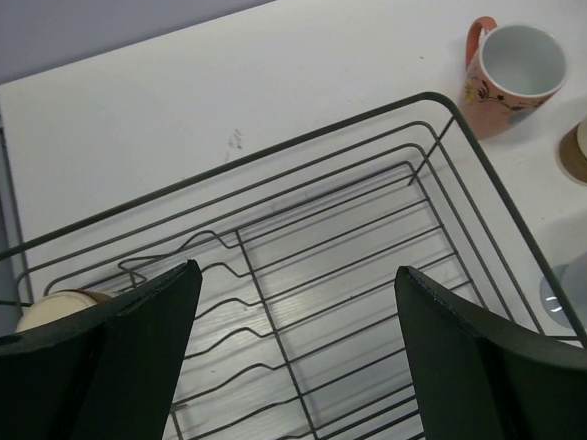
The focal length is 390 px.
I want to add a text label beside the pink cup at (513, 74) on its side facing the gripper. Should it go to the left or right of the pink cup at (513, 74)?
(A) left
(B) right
(A)
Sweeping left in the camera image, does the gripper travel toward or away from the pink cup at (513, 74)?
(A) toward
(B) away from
(B)
